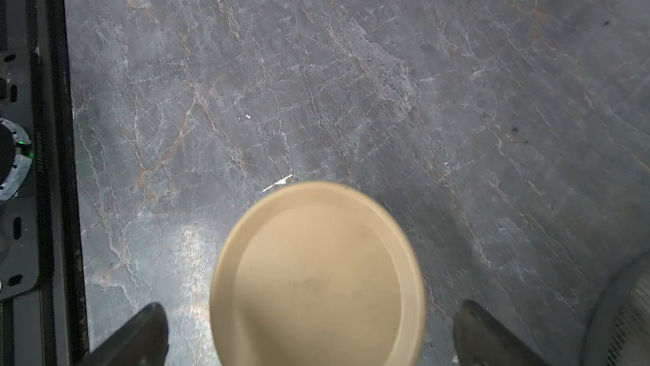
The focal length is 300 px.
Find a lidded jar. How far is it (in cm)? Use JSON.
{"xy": [316, 296], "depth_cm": 11.0}
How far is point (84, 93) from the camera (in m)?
0.267
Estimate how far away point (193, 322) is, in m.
0.213
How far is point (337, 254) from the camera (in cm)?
11.3
